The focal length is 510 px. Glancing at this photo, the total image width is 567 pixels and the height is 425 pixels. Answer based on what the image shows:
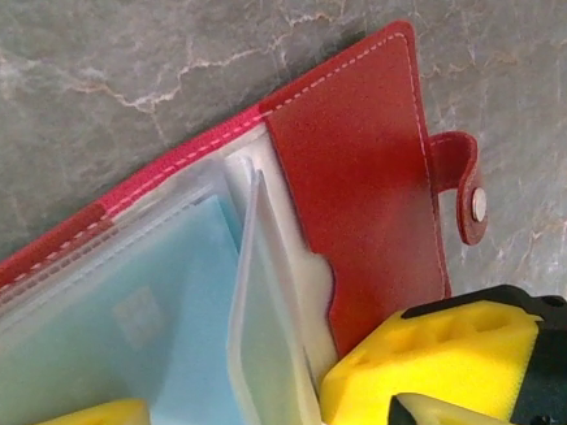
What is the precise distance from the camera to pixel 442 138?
0.166m

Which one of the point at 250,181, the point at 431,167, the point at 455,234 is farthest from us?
the point at 455,234

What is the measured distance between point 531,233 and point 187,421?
0.678ft

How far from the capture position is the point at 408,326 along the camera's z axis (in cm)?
15.4

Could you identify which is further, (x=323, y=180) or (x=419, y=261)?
(x=419, y=261)

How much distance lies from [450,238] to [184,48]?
13.2cm

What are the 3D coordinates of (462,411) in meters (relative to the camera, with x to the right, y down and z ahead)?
(0.028, 0.032, 0.081)

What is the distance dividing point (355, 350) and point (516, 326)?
45 mm

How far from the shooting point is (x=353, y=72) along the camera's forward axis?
136mm

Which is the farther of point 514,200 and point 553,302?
point 514,200

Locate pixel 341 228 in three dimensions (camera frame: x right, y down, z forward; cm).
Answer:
(1.6, 0.4, 14.4)

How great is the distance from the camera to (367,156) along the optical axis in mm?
146

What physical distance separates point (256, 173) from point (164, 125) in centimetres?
2.3

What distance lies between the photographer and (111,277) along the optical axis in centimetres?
9.5

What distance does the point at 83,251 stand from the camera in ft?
0.304

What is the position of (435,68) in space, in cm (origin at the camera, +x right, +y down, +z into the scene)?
(5.0, -4.8, 17.3)

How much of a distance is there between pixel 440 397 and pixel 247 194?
0.275 ft

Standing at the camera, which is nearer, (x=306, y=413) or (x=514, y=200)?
(x=306, y=413)

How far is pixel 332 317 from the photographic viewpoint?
147 millimetres

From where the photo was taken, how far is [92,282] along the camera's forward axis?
0.093 meters

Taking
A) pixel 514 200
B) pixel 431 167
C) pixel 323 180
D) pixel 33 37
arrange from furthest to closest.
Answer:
pixel 514 200
pixel 431 167
pixel 323 180
pixel 33 37

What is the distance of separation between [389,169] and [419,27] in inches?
1.86

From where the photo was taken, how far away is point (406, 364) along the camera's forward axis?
0.141 metres
